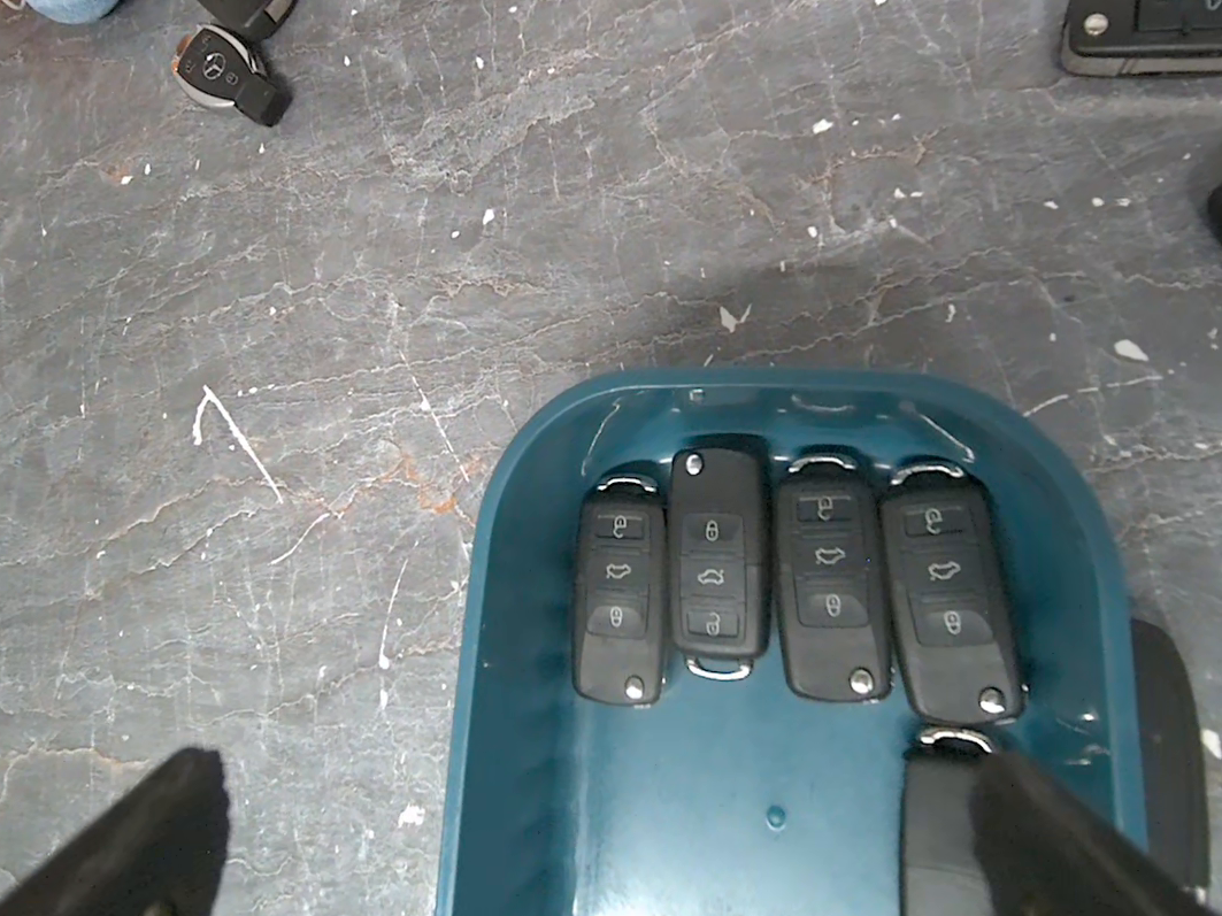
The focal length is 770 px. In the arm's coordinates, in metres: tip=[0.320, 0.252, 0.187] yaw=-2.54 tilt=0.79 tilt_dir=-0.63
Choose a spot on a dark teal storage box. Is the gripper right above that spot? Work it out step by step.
Dark teal storage box: pixel (724, 848)
Where the gripper would land: (776, 658)
Gap right in the image ≈ -0.021 m
Gap up in the image ≈ -0.056 m
Image right, in the arm's axes = (cos(yaw), sin(yaw)) = (cos(-2.54), sin(-2.54)) = (-0.824, -0.566)
Image up, in the arm's axes = (-sin(yaw), cos(yaw)) = (0.566, -0.824)
Move = gap right × image right + gap up × image up = -0.021 × (-0.824, -0.566) + (-0.056) × (0.566, -0.824) = (-0.014, 0.058) m
New position = tip + move = (0.320, 0.252) + (-0.014, 0.058) = (0.306, 0.310) m
Distance to move = √((-0.014)² + 0.058²) = 0.060 m
Lined up (within 0.02 m)? 0.060 ≥ 0.02, so no
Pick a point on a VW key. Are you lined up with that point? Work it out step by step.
VW key: pixel (940, 897)
Where the gripper would land: (776, 658)
Gap right in the image ≈ 0.042 m
Gap up in the image ≈ -0.055 m
Image right, in the arm's axes = (cos(yaw), sin(yaw)) = (cos(-2.54), sin(-2.54)) = (-0.824, -0.566)
Image up, in the arm's axes = (-sin(yaw), cos(yaw)) = (0.566, -0.824)
Move = gap right × image right + gap up × image up = 0.042 × (-0.824, -0.566) + (-0.055) × (0.566, -0.824) = (-0.066, 0.022) m
New position = tip + move = (0.320, 0.252) + (-0.066, 0.022) = (0.254, 0.274) m
Distance to move = √((-0.066)² + 0.022²) = 0.070 m
Lined up (within 0.02 m)? 0.070 ≥ 0.02, so no
